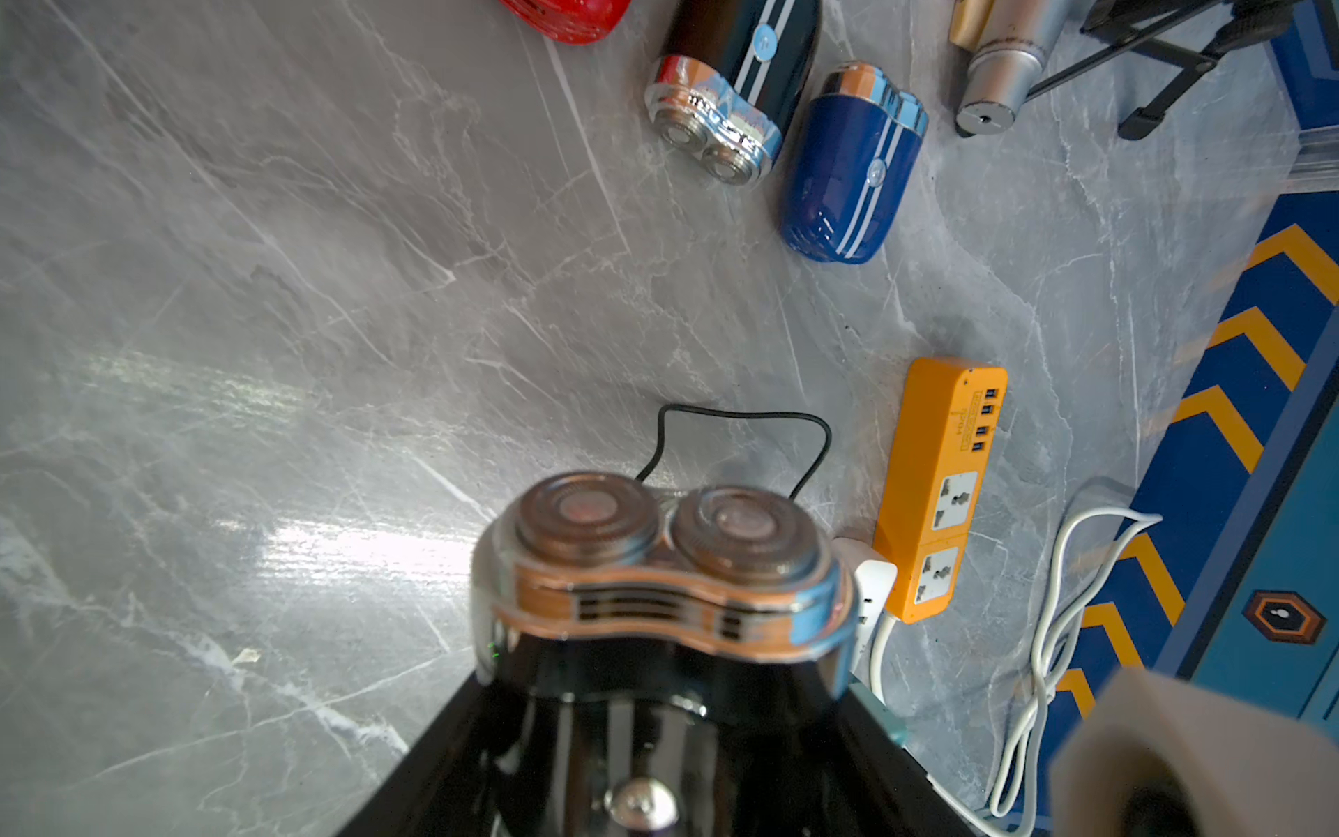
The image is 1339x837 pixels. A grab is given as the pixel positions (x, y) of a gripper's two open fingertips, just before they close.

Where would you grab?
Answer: [[826, 281], [831, 53]]

